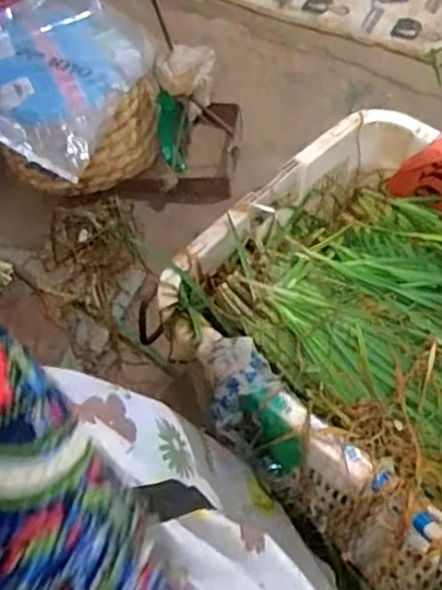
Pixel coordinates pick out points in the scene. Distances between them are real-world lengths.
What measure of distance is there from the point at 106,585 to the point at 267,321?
58.7 cm

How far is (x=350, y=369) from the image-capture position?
73.0cm

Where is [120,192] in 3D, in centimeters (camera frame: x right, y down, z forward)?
(-19.8, -20.5, 131.7)

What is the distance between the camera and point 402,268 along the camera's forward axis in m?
0.864

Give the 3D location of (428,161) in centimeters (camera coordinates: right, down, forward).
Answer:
(29.1, -18.8, 89.6)

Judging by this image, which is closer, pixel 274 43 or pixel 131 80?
pixel 131 80

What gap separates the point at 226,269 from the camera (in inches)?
32.70

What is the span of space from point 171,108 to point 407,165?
1.661 feet

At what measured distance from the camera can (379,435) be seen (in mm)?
697

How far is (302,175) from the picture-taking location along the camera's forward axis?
883 mm

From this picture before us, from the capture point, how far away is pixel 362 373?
72.9 cm

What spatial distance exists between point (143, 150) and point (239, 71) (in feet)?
1.476

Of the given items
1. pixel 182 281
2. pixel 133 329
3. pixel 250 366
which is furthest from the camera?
pixel 133 329

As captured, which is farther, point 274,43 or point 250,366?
point 274,43

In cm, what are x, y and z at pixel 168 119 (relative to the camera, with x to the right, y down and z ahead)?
(-9.8, -33.4, 124.1)

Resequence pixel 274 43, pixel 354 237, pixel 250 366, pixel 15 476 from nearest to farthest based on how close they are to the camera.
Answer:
1. pixel 15 476
2. pixel 250 366
3. pixel 354 237
4. pixel 274 43

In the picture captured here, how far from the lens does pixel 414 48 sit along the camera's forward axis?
1585 mm

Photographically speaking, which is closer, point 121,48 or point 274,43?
point 121,48

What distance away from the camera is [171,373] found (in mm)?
1109

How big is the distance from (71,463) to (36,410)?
0.64 inches

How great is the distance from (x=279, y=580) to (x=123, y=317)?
0.623 m

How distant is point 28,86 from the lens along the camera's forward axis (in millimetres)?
1168

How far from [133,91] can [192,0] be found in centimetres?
68.7
